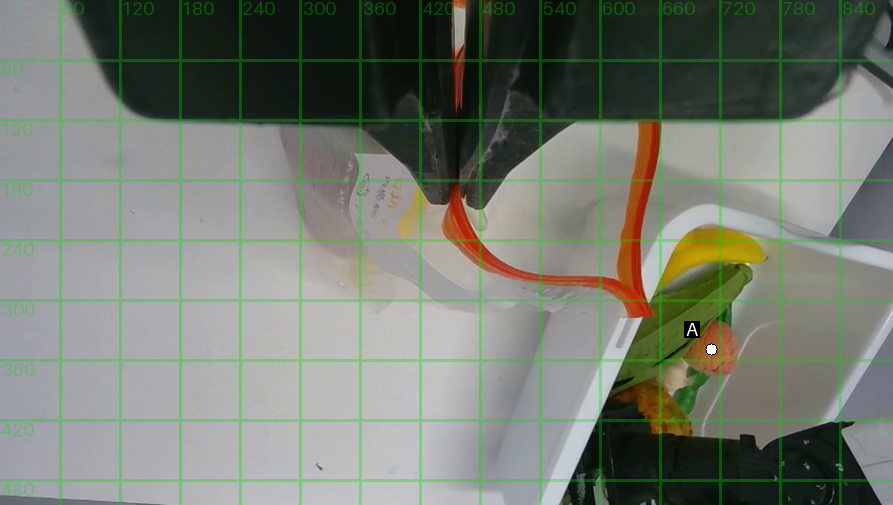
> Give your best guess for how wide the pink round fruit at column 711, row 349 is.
Probably around 5.5cm.
